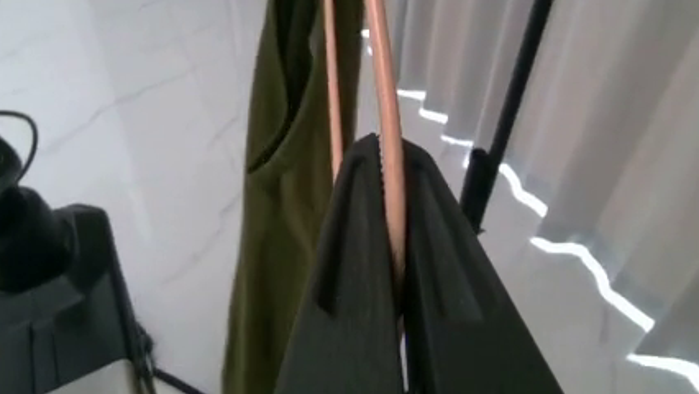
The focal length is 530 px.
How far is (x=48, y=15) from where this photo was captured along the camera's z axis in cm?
243.9

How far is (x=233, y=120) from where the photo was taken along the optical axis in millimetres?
1904

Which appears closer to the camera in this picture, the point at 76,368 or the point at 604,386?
the point at 76,368

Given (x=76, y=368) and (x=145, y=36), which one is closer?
(x=76, y=368)

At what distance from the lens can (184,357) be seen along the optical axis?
1289 mm

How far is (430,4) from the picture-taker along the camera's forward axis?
1906 mm

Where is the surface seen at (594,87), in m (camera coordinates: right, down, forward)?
(0.614, -0.274, 1.317)

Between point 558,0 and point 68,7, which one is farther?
point 68,7

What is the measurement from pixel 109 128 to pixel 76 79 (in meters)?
0.387

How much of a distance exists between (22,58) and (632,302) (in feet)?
7.940

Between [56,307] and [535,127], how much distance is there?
142.7 cm

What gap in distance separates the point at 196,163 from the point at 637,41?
1310 mm

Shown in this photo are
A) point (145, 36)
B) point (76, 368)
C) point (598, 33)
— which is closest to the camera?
point (76, 368)

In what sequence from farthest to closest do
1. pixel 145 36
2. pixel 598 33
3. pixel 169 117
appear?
pixel 145 36 → pixel 169 117 → pixel 598 33

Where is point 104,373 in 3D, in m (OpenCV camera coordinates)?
(-0.207, 0.148, 0.451)

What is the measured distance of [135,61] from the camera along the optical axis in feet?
7.109

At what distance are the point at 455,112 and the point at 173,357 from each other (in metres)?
1.192

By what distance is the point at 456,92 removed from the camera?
1.821 metres

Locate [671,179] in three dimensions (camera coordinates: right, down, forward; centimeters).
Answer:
(73.5, -4.0, 121.0)

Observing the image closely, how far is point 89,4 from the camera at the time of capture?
8.267 feet

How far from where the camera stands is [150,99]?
1.986m

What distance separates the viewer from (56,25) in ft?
7.801

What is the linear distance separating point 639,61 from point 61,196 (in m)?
1.645
